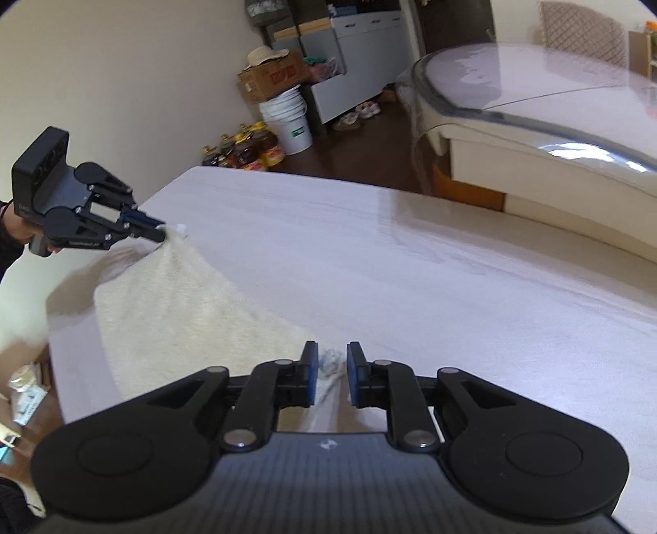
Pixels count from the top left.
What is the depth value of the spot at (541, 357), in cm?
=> 14.3 cm
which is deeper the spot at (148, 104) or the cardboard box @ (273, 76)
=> the cardboard box @ (273, 76)
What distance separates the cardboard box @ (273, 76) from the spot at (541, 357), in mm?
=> 2066 mm
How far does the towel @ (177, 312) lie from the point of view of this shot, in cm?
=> 24.4 cm
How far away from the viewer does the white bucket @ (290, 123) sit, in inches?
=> 73.2 in
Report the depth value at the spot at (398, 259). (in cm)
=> 22.9 cm
